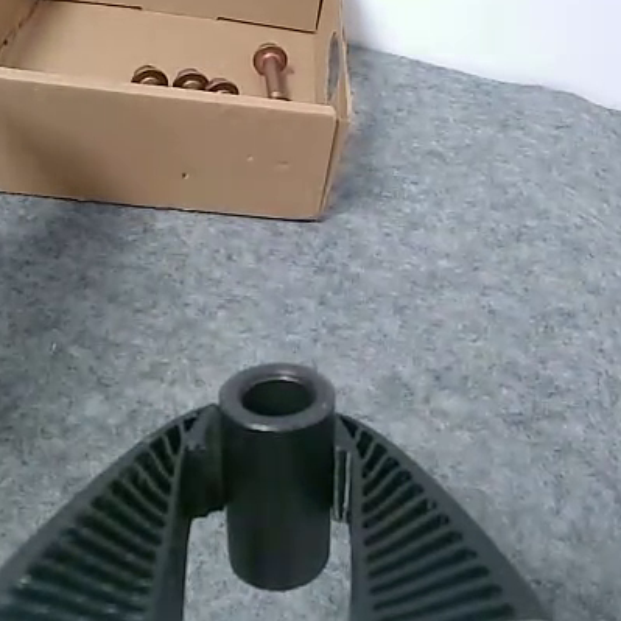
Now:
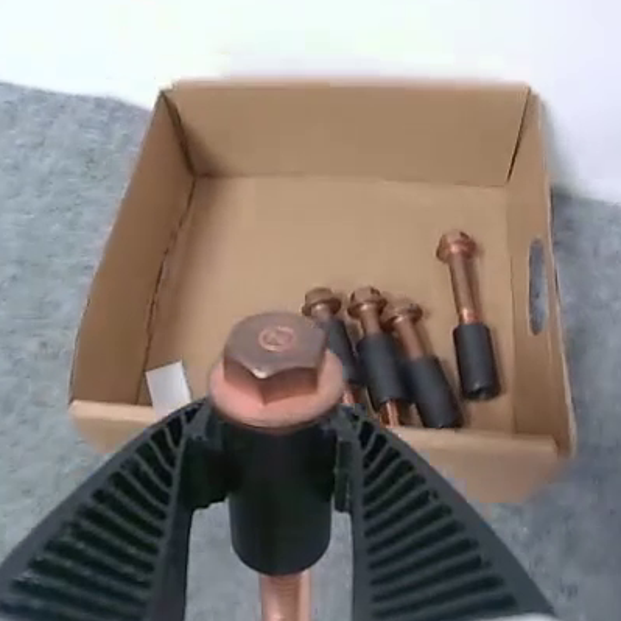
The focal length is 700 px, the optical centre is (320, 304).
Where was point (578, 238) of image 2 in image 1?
[371, 72]
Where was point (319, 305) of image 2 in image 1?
[149, 77]
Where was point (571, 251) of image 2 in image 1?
[366, 79]
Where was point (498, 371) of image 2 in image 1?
hidden
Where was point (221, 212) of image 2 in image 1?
[60, 21]
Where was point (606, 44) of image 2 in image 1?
out of view
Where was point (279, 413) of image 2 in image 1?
moved
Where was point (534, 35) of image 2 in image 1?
out of view
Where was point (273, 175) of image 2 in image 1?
[111, 1]
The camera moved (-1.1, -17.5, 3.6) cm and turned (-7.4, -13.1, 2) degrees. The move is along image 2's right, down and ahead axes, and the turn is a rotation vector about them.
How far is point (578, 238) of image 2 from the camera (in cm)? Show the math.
Same point in image 1: (371, 72)
Lens distortion: small
With the camera's turn undone = (371, 72) rotated by (7.4, 13.1, -2) degrees = (535, -52)
Parallax in y = -52 - 238 = -290 px
Pixels from centre = -52 - 304 = -356 px
Depth = (focal length * move down - pixels from centre * move ahead) / parallax = (700 * (-17.5) - (-356) * 3.6) / (-290) = (-12250 - (-1281.6)) / (-290) = -10968.4 / (-290) = 37.8 cm
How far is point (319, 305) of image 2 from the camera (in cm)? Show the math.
Same point in image 1: (149, 77)
Lens distortion: small
With the camera's turn undone = (149, 77) rotated by (7.4, 13.1, -2) degrees = (299, -16)
Parallax in y = -16 - 305 = -321 px
Pixels from centre = -16 - 304 = -320 px
Depth = (focal length * move down - pixels from centre * move ahead) / parallax = (700 * (-17.5) - (-320) * 3.6) / (-321) = (-12250 - (-1152)) / (-321) = -11098 / (-321) = 34.6 cm
